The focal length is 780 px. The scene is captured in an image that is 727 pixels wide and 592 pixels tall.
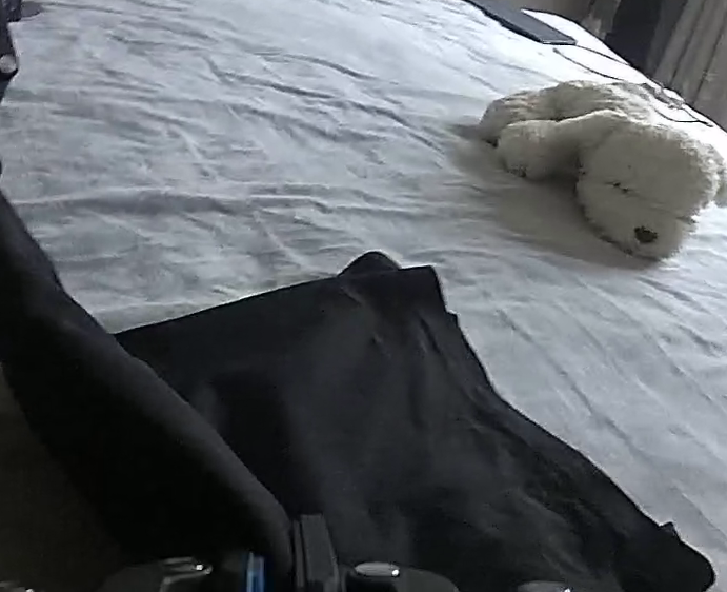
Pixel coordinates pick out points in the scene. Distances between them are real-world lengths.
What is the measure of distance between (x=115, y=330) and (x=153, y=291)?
0.147 ft

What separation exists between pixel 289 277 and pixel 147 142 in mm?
173

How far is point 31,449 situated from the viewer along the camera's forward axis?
0.896 ft

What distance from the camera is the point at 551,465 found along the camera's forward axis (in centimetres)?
34.6

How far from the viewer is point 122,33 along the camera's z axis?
0.76 meters

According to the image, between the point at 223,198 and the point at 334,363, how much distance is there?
0.18 m

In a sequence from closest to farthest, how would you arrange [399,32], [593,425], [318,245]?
[593,425] → [318,245] → [399,32]

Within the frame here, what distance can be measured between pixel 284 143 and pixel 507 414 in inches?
12.87

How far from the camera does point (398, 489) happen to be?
305mm

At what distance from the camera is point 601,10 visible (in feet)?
8.85

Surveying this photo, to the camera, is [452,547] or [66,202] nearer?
[452,547]

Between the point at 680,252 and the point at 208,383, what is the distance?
56.9cm

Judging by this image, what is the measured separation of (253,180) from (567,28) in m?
1.55

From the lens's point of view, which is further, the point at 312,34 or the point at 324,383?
the point at 312,34

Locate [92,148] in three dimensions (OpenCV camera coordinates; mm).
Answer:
(-182, -102, 501)

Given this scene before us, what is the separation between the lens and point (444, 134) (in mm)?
774

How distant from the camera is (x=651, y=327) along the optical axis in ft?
1.83

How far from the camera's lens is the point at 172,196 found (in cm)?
47.3

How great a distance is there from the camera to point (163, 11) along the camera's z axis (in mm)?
869

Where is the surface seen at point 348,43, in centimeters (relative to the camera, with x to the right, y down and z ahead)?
(-1.5, -33.4, 99.9)

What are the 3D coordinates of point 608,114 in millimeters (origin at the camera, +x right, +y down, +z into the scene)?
(233, -172, 700)

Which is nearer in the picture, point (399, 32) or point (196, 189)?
point (196, 189)

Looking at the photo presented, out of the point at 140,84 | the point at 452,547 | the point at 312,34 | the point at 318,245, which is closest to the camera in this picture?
the point at 452,547
